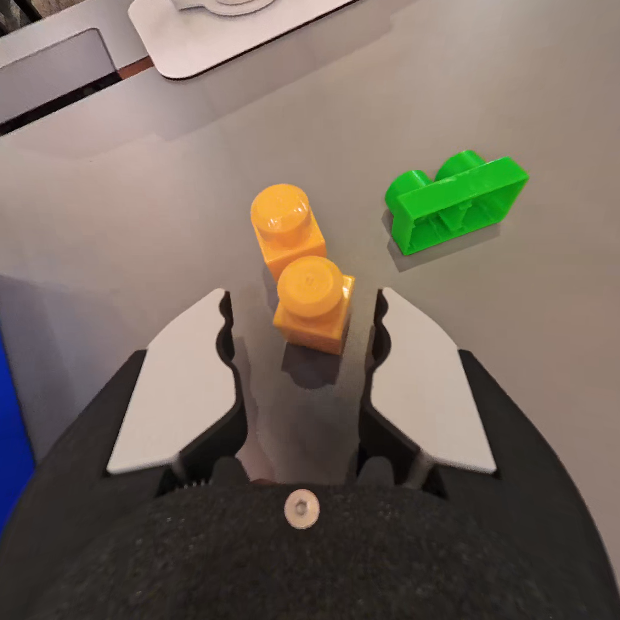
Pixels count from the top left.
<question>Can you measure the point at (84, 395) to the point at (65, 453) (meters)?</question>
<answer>about 0.134 m</answer>
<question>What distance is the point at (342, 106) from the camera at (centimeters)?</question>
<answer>about 22.3 cm</answer>
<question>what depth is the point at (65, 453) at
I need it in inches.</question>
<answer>about 2.4 in</answer>
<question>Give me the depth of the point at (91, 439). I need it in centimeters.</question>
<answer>about 6.3 cm</answer>
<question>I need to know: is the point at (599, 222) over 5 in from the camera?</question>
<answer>yes</answer>
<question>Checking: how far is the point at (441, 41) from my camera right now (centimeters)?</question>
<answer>about 23.5 cm</answer>
